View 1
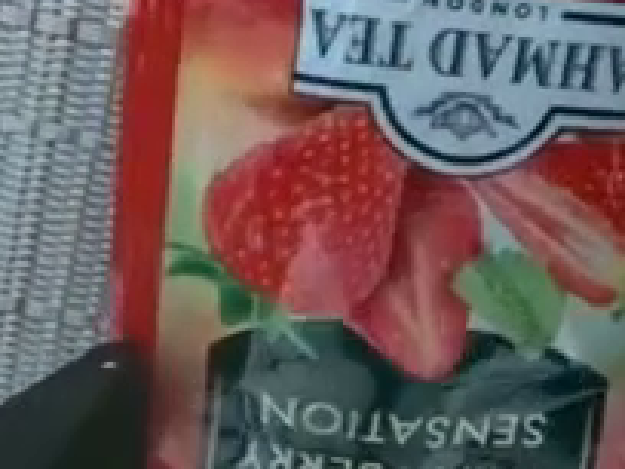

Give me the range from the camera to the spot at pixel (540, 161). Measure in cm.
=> 8.6 cm.
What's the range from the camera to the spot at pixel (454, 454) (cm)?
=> 10.2 cm.
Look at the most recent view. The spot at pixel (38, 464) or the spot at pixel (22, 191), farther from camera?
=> The spot at pixel (22, 191).
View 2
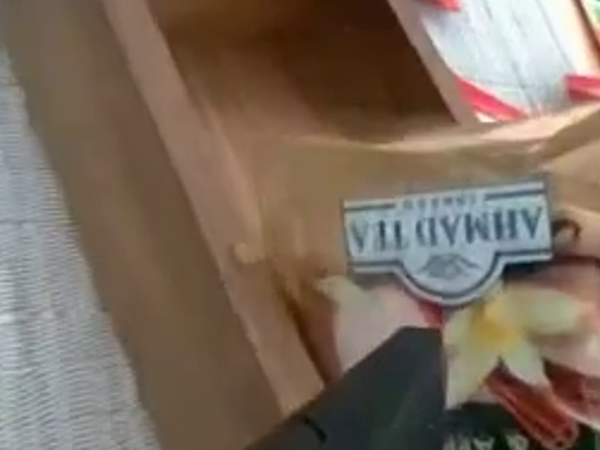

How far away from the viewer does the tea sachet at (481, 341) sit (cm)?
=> 11.5 cm.
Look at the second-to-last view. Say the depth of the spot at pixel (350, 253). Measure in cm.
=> 9.6 cm.
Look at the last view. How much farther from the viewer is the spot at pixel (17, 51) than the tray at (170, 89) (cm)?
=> 3.6 cm.
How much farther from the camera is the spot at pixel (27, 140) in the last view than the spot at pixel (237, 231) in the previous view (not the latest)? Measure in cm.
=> 8.8 cm.
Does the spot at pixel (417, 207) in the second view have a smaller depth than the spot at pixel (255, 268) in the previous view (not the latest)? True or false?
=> False.
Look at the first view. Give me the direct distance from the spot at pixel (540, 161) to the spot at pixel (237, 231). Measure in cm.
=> 2.8 cm.
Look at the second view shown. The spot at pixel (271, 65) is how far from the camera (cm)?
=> 21.7 cm.
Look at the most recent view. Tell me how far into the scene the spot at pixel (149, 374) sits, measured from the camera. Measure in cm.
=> 16.2 cm.
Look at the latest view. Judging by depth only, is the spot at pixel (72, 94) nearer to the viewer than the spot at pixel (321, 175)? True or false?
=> False.
